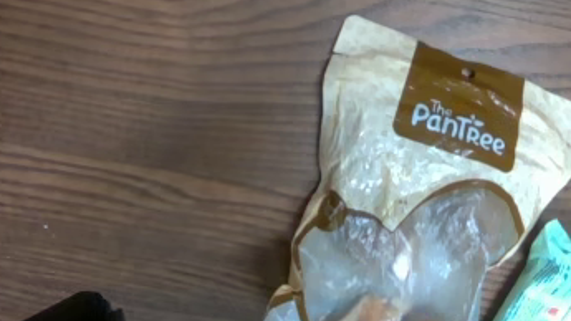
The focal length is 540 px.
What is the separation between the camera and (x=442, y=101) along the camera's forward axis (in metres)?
0.281

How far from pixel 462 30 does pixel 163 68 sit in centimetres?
17.5

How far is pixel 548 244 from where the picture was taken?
0.283m

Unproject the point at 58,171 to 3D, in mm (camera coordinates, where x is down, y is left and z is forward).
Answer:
(5, 125, 327)

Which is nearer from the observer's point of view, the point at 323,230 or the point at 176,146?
the point at 323,230

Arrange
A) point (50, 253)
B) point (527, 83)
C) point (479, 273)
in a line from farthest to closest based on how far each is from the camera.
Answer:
1. point (50, 253)
2. point (527, 83)
3. point (479, 273)

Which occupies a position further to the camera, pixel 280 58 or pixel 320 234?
pixel 280 58

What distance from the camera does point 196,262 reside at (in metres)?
0.324

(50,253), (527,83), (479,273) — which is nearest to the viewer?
(479,273)

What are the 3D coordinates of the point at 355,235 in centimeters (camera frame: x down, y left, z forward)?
(4.0, -3.8, 28.7)

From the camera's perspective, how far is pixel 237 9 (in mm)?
313

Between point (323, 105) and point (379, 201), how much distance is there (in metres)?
0.063

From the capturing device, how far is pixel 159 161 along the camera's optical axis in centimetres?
32.2

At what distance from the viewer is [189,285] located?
1.066ft

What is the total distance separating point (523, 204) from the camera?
0.281m

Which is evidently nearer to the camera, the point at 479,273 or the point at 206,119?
the point at 479,273

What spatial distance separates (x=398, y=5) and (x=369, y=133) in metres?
0.084

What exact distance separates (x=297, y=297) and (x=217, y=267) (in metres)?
0.053

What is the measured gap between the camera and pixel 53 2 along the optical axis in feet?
1.053

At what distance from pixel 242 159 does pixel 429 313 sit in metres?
0.135

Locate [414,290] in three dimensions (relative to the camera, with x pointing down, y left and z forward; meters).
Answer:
(0.070, -0.070, 0.286)

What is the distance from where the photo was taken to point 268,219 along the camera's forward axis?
31.9 cm

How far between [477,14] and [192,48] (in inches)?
6.58
